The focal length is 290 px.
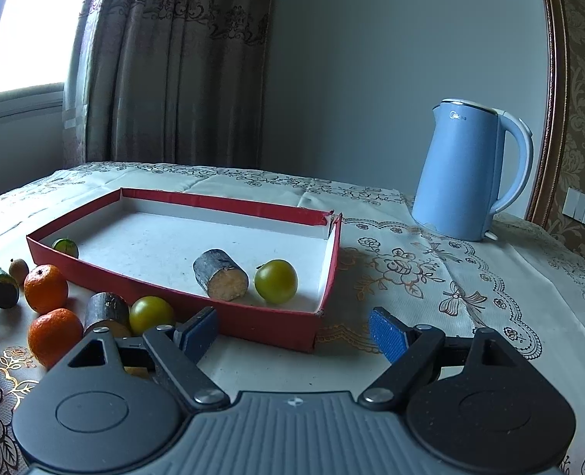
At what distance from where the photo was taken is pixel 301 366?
17.7cm

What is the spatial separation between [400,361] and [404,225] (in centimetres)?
39.9

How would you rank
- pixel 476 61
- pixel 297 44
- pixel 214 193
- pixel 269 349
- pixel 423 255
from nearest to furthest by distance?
pixel 269 349 → pixel 423 255 → pixel 214 193 → pixel 476 61 → pixel 297 44

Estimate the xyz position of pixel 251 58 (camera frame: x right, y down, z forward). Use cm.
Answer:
(-19.8, -86.4, 119.2)

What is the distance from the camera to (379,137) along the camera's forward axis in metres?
1.103

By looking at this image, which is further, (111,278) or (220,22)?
(220,22)

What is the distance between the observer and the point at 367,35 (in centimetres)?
98.4

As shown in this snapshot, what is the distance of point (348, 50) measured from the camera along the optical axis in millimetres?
1042

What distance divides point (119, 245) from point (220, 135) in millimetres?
1070

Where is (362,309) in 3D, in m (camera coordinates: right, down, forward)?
(0.061, 0.062, 0.241)

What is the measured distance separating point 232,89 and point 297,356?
127.0 centimetres

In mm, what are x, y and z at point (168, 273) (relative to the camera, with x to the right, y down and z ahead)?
(-118, 33, 255)

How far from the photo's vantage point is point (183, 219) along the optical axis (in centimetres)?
36.6

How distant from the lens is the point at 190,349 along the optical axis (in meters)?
0.094

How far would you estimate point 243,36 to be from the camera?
1091 millimetres

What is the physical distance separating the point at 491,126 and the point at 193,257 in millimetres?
469

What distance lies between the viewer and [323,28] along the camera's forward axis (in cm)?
105.2

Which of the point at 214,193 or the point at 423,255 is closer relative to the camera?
the point at 423,255

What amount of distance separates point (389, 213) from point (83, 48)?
105.4 cm

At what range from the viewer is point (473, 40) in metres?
0.766

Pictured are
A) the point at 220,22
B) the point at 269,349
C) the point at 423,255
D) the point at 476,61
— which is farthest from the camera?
the point at 220,22

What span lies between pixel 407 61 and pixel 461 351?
4.007 feet

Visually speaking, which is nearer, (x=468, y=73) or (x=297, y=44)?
(x=468, y=73)
